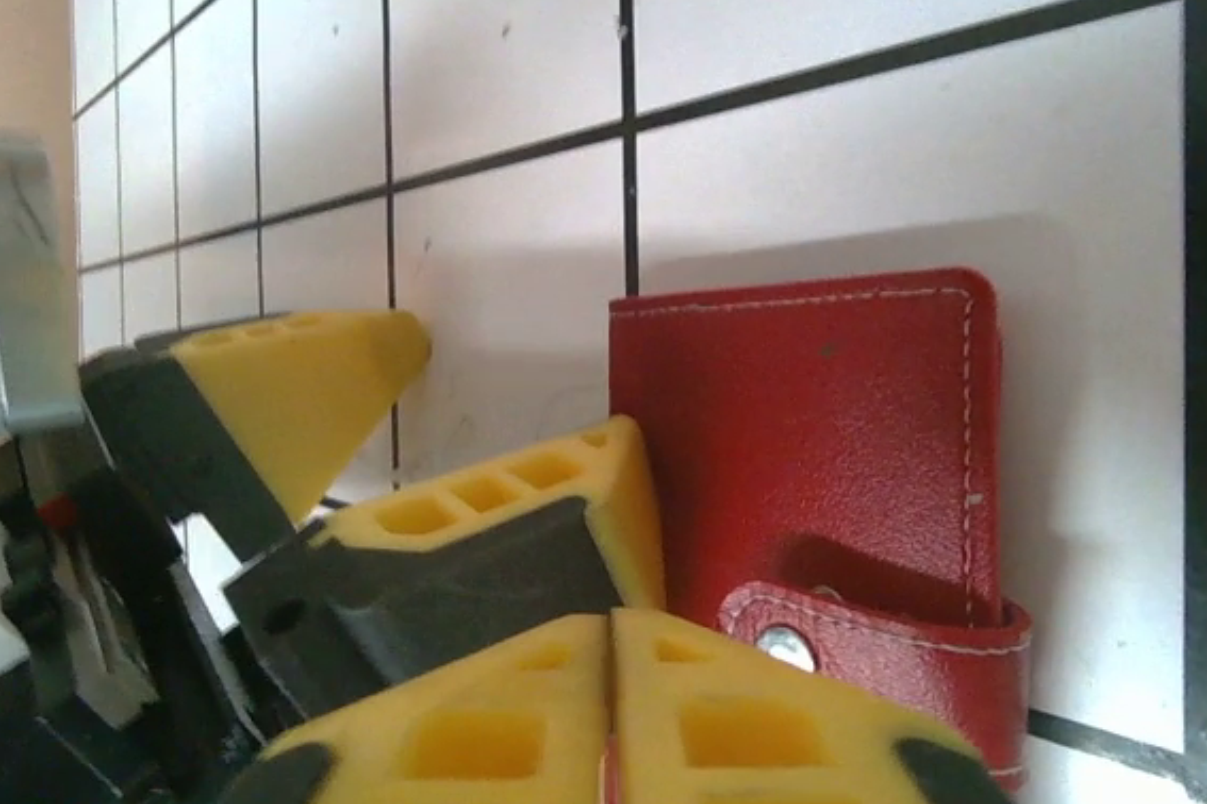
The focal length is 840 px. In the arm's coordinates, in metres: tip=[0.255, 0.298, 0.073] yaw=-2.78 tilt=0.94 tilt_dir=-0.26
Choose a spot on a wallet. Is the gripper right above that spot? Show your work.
Wallet: at (816, 417)
Where the gripper would land: (831, 585)
Gap right in the picture: about -0.005 m
Gap up in the picture: about 0.024 m
Picture right, in the arm's axes = (cos(yaw), sin(yaw)) = (cos(-2.78), sin(-2.78)) = (-0.935, -0.354)
Picture up, in the arm's axes = (-sin(yaw), cos(yaw)) = (0.354, -0.935)
Move = gap right * picture right + gap up * picture up = -0.005 * (-0.935, -0.354) + 0.024 * (0.354, -0.935) = (0.013, -0.021) m
Goal = tip + move = (0.255, 0.298) + (0.013, -0.021) = (0.268, 0.277) m
Distance to move = sqrt(0.013^2 + (-0.021)^2) = 0.025 m
Lined up (within 0.02 m)? 0.025 >= 0.02, so no
